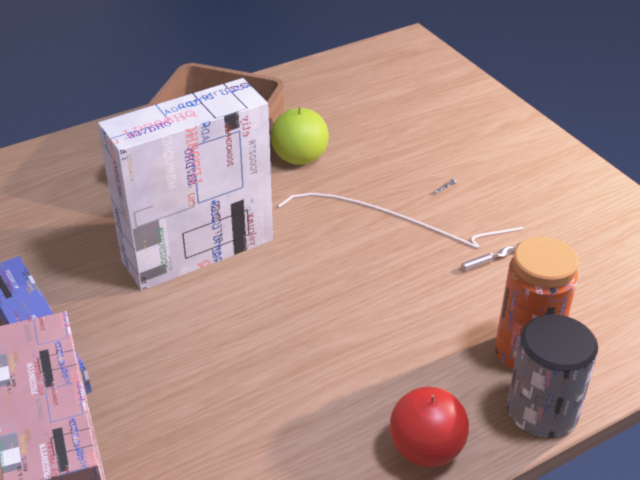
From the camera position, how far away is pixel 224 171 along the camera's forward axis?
1102 millimetres

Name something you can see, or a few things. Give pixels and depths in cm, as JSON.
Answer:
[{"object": "box", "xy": [189, 181], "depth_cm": 108.3}]

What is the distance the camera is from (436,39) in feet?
5.21

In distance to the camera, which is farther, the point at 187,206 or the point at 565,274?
the point at 187,206

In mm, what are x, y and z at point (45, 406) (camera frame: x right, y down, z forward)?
(-204, 124, 725)

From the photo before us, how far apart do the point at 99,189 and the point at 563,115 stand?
1948 millimetres

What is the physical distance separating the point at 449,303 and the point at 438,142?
0.32 metres

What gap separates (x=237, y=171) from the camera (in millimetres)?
1113

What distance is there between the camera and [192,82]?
141.8cm

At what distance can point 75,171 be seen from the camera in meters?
1.32

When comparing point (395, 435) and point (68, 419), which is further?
point (395, 435)

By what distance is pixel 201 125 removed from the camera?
1.05 m

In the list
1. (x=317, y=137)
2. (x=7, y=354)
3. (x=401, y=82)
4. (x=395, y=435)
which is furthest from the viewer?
(x=401, y=82)

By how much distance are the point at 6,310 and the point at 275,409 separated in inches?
12.49

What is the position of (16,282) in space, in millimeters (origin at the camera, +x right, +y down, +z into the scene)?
(-342, 48, 1098)

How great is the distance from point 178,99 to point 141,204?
124mm

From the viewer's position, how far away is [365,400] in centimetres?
101.9

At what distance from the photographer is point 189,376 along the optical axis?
1.04 m
